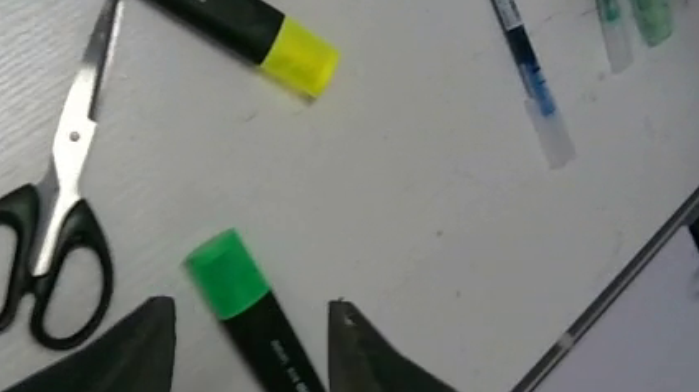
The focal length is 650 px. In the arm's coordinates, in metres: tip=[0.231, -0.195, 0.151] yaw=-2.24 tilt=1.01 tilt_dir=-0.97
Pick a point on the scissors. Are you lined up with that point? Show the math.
Scissors: at (46, 226)
Going straight down, the gripper lands at: (122, 297)
Gap right in the picture ≈ -0.032 m
Gap up in the picture ≈ 0.029 m
Picture right, in the arm's axes = (cos(yaw), sin(yaw)) = (cos(-2.24), sin(-2.24)) = (-0.620, -0.784)
Picture up, in the arm's axes = (-sin(yaw), cos(yaw)) = (0.784, -0.620)
Move = gap right × picture right + gap up × picture up = -0.032 × (-0.620, -0.784) + 0.029 × (0.784, -0.620) = (0.043, 0.007) m
Goal = tip + move = (0.231, -0.195) + (0.043, 0.007) = (0.274, -0.188) m
Distance to move = √(0.043² + 0.007²) = 0.044 m
Lined up (within 0.02 m)? 0.044 ≥ 0.02, so no
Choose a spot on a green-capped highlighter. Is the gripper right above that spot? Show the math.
Green-capped highlighter: at (259, 356)
Going straight down, the gripper lands at: (122, 297)
Gap right in the picture ≈ 0.059 m
Gap up in the picture ≈ -0.026 m
Picture right, in the arm's axes = (cos(yaw), sin(yaw)) = (cos(-2.24), sin(-2.24)) = (-0.620, -0.784)
Picture up, in the arm's axes = (-sin(yaw), cos(yaw)) = (0.784, -0.620)
Move = gap right × picture right + gap up × picture up = 0.059 × (-0.620, -0.784) + (-0.026) × (0.784, -0.620) = (-0.057, -0.030) m
Goal = tip + move = (0.231, -0.195) + (-0.057, -0.030) = (0.174, -0.225) m
Distance to move = √((-0.057)² + (-0.030)²) = 0.064 m
Lined up (within 0.02 m)? 0.064 ≥ 0.02, so no
